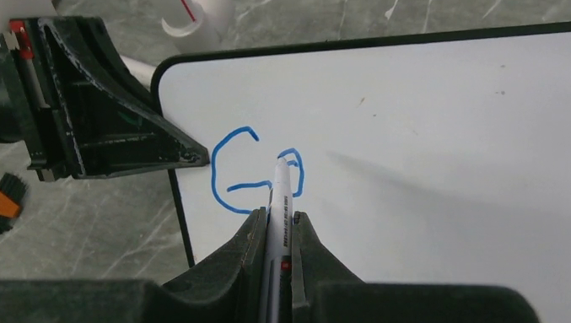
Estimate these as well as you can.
The camera sees the marker at (x=280, y=183) at a depth of 0.165 m.
The depth of the surface at (x=51, y=142) is 0.234 m.
The estimated depth of the surface at (x=295, y=67) from the camera is 0.233 m.
In this image, the depth of the surface at (x=409, y=65) is roughly 0.222 m.
